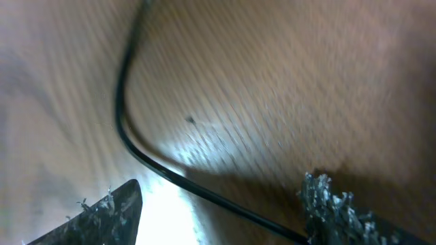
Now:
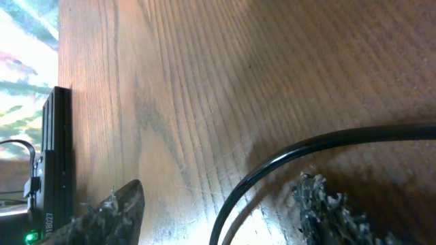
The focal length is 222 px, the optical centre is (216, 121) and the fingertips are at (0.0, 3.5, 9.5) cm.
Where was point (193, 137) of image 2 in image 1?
[72, 92]
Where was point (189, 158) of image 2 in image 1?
[68, 111]
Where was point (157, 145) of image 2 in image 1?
[29, 106]
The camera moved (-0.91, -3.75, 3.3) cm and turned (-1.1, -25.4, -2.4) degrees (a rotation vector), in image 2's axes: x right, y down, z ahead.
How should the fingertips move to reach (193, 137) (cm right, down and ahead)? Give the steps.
In image 1: (72, 92)
Lens distortion: small
Corrected for the turn = (72, 92) rotated by (1.1, 25.4, 2.4) degrees = (187, 89)
Shift in y = 89 - 137 = -48 px
Pixels from centre = 89 - 121 = -32 px
Depth = (focal length * move down - pixels from centre * move ahead) / shift = (222 * (-3.75) - (-32) * 3.3) / (-48) = (-832.5 - (-105.6)) / (-48) = -726.9 / (-48) = 15.1 cm
Right of the camera = (x - centre x) * depth / focal length = (193 - 216) * 15.1 / 222 = -1.6 cm
Down from the camera = (y - centre y) * depth / focal length = (137 - 121) * 15.1 / 222 = 1.1 cm
From the fingertips = (right, down, depth) - fingertips = (-1.6, 1.1, 15.1) - (0.0, 3.5, 9.5) = (-1.6, -2.4, 5.6) cm
Between the fingers? no
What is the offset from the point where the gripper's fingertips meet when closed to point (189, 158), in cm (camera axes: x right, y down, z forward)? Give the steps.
In image 1: (68, 111)
Lens distortion: small
Corrected for the turn = (68, 111) rotated by (1.1, 25.4, 2.4) degrees = (184, 105)
Shift in y = 105 - 158 = -53 px
Pixels from centre = 105 - 121 = -16 px
Depth = (focal length * move down - pixels from centre * move ahead) / shift = (222 * (-3.75) - (-16) * 3.3) / (-53) = (-832.5 - (-52.8)) / (-53) = -779.7 / (-53) = 14.7 cm
Right of the camera = (x - centre x) * depth / focal length = (189 - 216) * 14.7 / 222 = -1.8 cm
Down from the camera = (y - centre y) * depth / focal length = (158 - 121) * 14.7 / 222 = 2.4 cm
From the fingertips = (right, down, depth) - fingertips = (-1.8, 2.4, 14.7) - (0.0, 3.5, 9.5) = (-1.8, -1.1, 5.2) cm
Between the fingers? no
